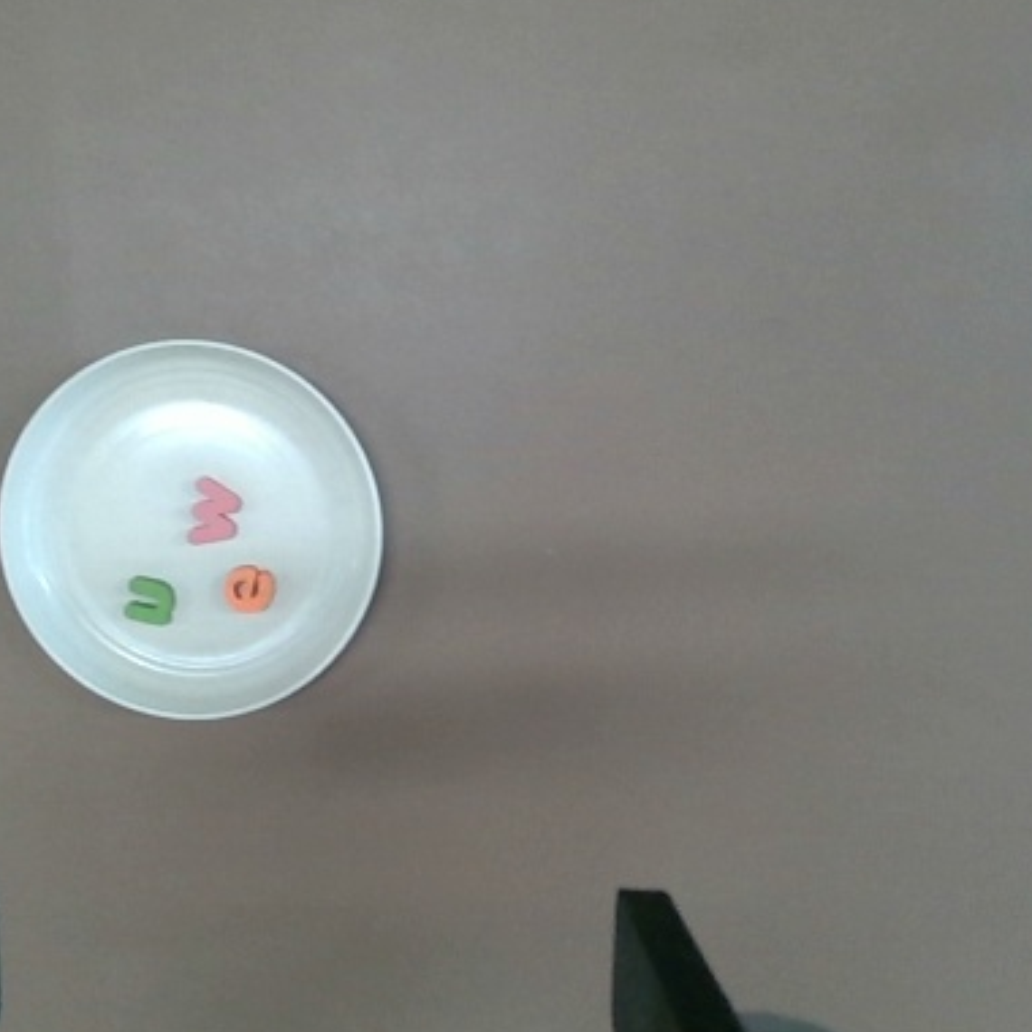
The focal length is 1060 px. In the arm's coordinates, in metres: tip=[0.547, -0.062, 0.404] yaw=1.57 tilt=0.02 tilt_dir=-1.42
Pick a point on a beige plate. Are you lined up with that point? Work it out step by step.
Beige plate: pixel (85, 484)
Spot straight below the gripper: (374, 556)
Offset right in the picture: about -0.154 m
Offset up in the picture: about 0.037 m
Picture right, in the arm's axes = (cos(yaw), sin(yaw)) = (cos(1.57), sin(1.57)) = (0.001, 1.000)
Picture up, in the arm's axes = (-sin(yaw), cos(yaw)) = (-1.000, 0.001)
Move = offset right * picture right + offset up * picture up = -0.154 * (0.001, 1.000) + 0.037 * (-1.000, 0.001) = (-0.037, -0.154) m
Target = tip + move = (0.547, -0.062) + (-0.037, -0.154) = (0.510, -0.216) m
Distance to move = sqrt((-0.037)^2 + (-0.154)^2) = 0.158 m
Lined up (within 0.02 m)? 0.158 >= 0.02, so no
